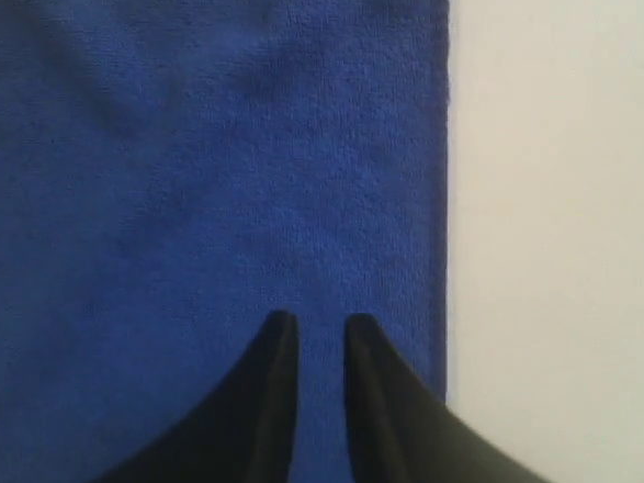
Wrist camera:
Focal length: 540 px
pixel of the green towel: Can't see any green towel
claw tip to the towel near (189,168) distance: 3.4 inches
